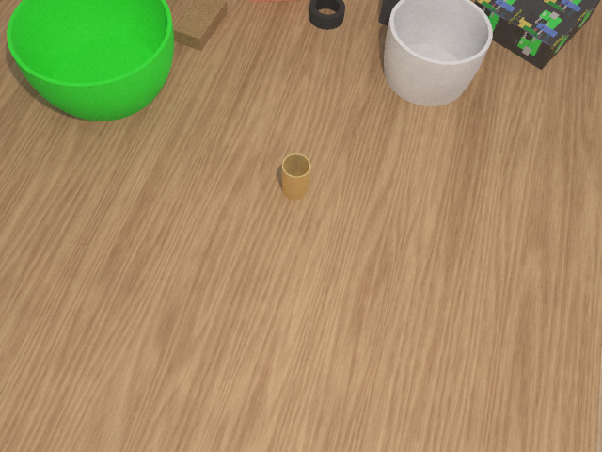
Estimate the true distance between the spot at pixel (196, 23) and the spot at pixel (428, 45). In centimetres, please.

30.0

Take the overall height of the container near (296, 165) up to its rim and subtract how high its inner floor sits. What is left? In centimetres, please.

4.5

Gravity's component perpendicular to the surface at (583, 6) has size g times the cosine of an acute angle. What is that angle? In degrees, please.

1

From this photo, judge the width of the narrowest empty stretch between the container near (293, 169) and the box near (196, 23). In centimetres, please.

22.1

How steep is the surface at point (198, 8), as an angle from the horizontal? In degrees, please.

0

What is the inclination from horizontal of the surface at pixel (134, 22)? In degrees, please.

69

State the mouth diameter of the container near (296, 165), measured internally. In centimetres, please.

2.7

